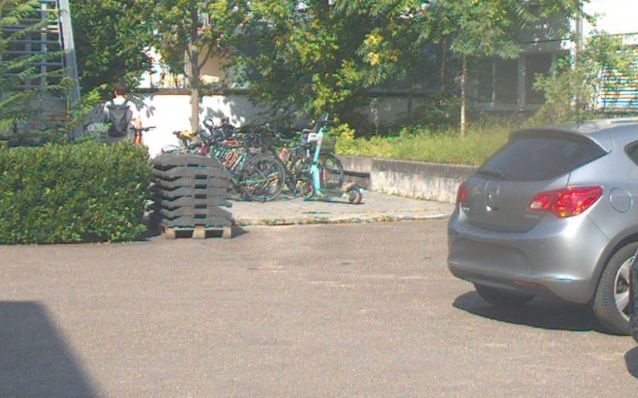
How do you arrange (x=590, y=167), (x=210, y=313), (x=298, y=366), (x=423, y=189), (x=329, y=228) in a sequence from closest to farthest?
(x=298, y=366) → (x=590, y=167) → (x=210, y=313) → (x=329, y=228) → (x=423, y=189)

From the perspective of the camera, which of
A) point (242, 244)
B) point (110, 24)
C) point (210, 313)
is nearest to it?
point (210, 313)

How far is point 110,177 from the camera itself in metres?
15.2

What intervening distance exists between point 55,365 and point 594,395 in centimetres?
316

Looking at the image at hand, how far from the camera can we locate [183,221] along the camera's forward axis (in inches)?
627

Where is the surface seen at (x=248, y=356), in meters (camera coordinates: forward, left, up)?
(8.16, 0.43, -0.93)

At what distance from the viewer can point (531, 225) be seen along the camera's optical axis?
920 cm

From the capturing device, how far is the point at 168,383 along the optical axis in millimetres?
7307

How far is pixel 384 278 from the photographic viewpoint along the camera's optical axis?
1233 cm

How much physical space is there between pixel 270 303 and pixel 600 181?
2.94 metres

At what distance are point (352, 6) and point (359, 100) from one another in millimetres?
3057

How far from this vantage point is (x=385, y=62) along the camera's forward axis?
2452 centimetres

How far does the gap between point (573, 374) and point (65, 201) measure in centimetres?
859

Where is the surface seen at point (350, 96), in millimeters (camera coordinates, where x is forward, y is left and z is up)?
(26467, -647, 2002)

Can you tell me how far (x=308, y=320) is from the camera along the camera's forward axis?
9.57 meters

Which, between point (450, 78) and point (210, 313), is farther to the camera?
point (450, 78)

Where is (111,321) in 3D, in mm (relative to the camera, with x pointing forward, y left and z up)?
(9590, 1500, -839)

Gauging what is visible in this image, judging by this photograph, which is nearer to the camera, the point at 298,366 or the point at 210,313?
the point at 298,366

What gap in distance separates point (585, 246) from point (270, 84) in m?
18.2

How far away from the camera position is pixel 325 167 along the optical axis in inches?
809

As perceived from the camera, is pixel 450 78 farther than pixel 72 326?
Yes

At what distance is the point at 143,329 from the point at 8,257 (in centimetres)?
484

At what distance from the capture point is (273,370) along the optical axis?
7733 millimetres
